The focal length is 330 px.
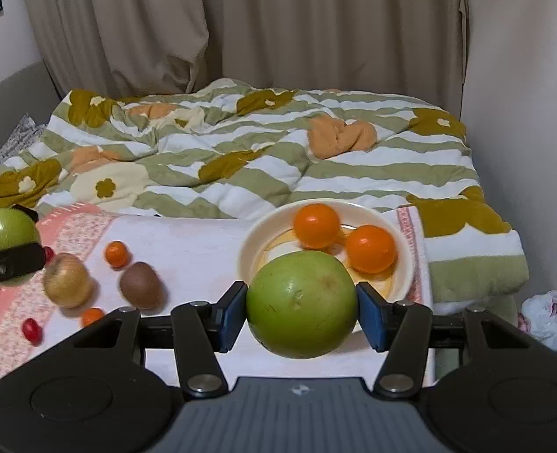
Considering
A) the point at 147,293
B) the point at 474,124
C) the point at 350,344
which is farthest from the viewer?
the point at 474,124

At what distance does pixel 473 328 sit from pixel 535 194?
0.871 metres

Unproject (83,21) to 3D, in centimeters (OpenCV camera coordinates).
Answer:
(-100.2, -100.3, 117.7)

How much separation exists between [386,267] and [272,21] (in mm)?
1290

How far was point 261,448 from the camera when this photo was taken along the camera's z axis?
0.043 metres

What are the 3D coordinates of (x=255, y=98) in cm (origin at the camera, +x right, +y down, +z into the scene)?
(-9.4, -50.6, 122.5)

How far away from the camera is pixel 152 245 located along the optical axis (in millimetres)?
449

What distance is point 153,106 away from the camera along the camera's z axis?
116.9 cm

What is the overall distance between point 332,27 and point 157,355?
1342mm

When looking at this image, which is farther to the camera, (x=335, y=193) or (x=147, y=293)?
(x=335, y=193)

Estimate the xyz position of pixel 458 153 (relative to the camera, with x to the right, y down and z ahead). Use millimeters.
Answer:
(510, -205, 815)

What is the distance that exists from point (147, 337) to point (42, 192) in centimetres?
119.7

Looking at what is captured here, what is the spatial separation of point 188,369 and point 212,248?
374 mm

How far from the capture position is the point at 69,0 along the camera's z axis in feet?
3.622

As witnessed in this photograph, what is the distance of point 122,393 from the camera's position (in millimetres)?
52

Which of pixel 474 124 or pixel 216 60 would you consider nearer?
pixel 474 124

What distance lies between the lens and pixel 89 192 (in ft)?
2.835

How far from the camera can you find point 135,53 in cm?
127.1

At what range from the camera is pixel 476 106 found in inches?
39.78

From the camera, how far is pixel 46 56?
1284 mm

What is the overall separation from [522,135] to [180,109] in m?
1.203

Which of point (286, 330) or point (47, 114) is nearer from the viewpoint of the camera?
point (286, 330)

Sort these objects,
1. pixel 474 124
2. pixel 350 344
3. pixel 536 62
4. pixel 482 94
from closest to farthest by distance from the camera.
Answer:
pixel 350 344
pixel 536 62
pixel 482 94
pixel 474 124
